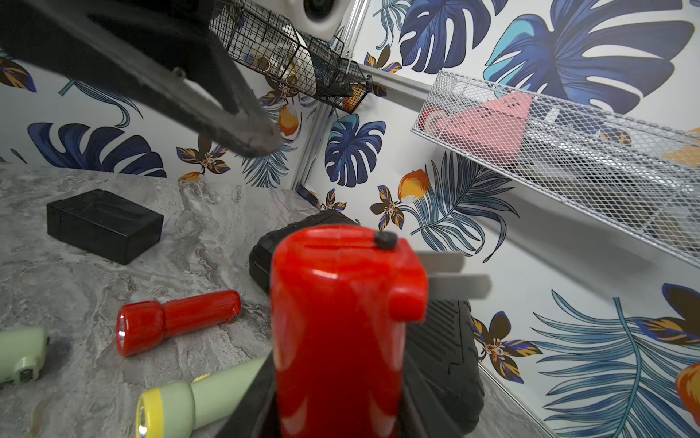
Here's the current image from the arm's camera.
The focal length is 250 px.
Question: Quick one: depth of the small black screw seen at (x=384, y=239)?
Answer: roughly 75mm

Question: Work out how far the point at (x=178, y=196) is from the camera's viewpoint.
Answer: roughly 525mm

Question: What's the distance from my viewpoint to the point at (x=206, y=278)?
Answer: roughly 372mm

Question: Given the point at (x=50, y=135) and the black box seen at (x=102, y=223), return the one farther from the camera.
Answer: the point at (x=50, y=135)

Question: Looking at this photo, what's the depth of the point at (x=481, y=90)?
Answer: roughly 420mm

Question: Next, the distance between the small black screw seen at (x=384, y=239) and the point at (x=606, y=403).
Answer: roughly 593mm

